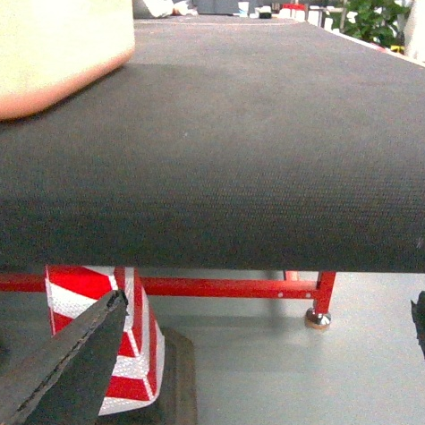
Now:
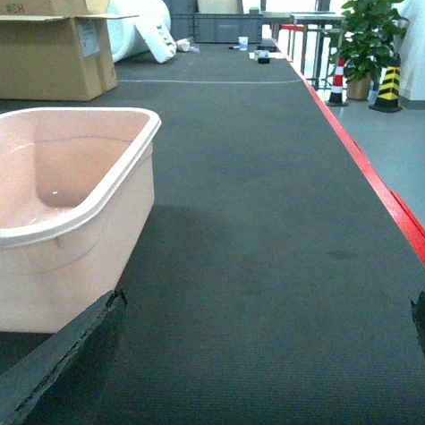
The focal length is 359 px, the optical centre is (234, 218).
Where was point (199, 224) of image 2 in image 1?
[191, 72]
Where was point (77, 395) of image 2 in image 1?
on the gripper
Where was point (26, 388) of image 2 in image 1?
on the gripper
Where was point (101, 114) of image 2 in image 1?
out of view
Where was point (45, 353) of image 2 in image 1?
on the gripper
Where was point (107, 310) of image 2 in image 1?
on the gripper
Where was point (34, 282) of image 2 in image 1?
out of view
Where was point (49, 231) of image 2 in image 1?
out of view
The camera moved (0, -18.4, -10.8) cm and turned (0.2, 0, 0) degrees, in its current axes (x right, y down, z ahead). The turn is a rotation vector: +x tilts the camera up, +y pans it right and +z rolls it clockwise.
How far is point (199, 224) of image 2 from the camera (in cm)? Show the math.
Same point in image 1: (191, 72)
Lens distortion: small
Without the rotation = (191, 72) rotated by (-0.2, 0, 0) degrees = (191, 73)
Disparity in y = 73 - 224 = -151 px
Pixels from centre = 73 - 218 = -145 px
Depth = (focal length * move down - pixels from centre * move ahead) / disparity = (359 * (-18.4) - (-145) * (-10.8)) / (-151) = (-6605.6 - 1566) / (-151) = -8171.6 / (-151) = 54.1 cm
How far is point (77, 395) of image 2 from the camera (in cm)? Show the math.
Same point in image 1: it moves with the camera, so can't triangulate
Depth ~ 7.8 cm
